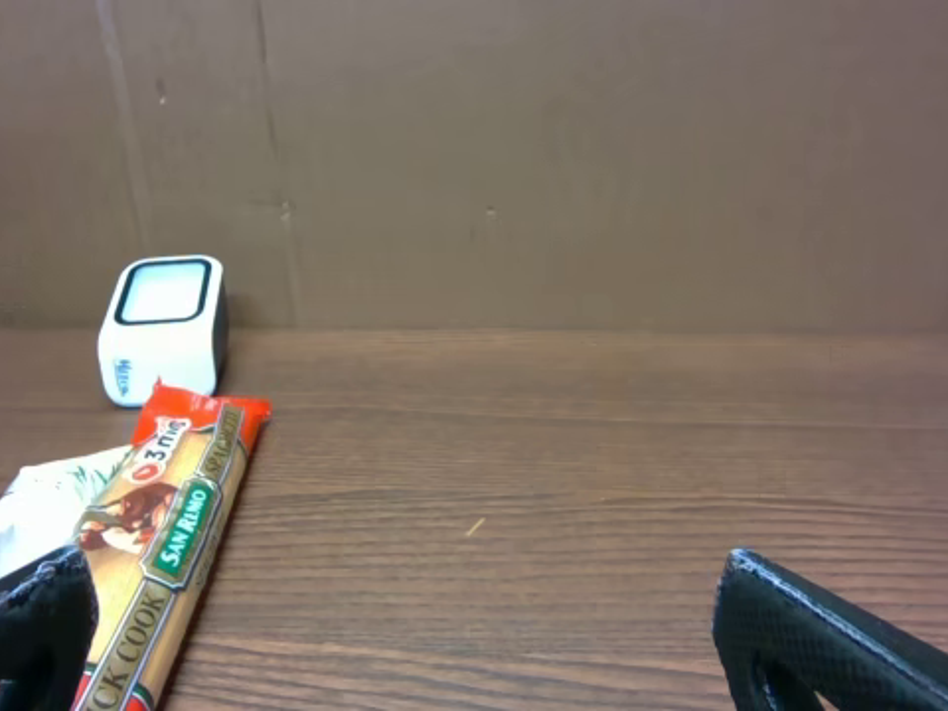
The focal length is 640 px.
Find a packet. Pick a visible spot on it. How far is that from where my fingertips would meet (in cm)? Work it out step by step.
Where the fingertips would meet: at (399, 588), depth ≈ 9.5 cm
Packet: at (155, 522), depth ≈ 33.3 cm
Ahead = object depth − fingertip depth = 33.3 − 9.5 = 23.8 cm
Right of the fingertips ≈ -12.8 cm
Down from the fingertips ≈ 5.3 cm
Distance = √(ahead² + right² + down²) = √(23.8² + (-12.8)² + 5.3²) = 27.5 cm
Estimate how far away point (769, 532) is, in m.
0.37
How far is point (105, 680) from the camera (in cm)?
25.1
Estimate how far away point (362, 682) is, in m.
0.29
